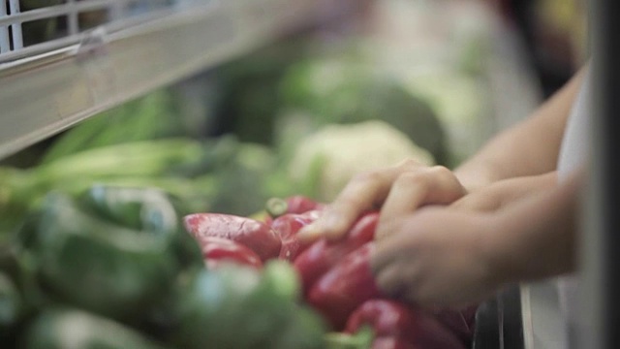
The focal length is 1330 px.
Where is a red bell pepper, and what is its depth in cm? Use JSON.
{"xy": [235, 232], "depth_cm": 88.5}
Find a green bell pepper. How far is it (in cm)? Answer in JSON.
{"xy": [110, 249], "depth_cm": 77.7}
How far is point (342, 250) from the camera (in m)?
0.850
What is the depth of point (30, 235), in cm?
81.5
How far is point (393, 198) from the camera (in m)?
0.855
